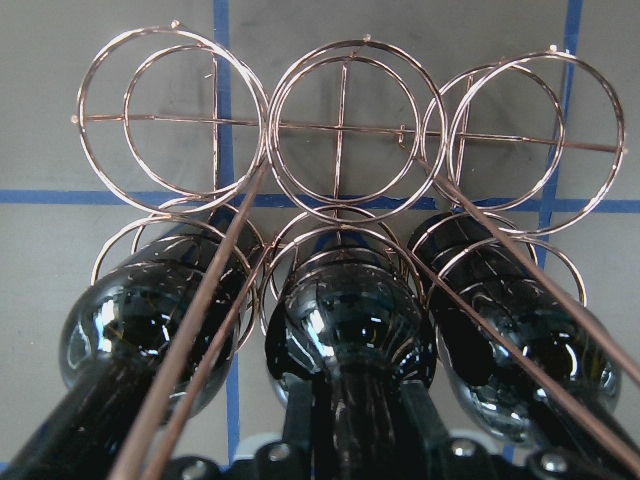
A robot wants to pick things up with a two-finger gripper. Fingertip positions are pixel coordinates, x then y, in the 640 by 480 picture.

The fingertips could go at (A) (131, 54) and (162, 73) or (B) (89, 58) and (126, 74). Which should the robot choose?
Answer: B

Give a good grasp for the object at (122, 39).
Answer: [[89, 49], [131, 76]]

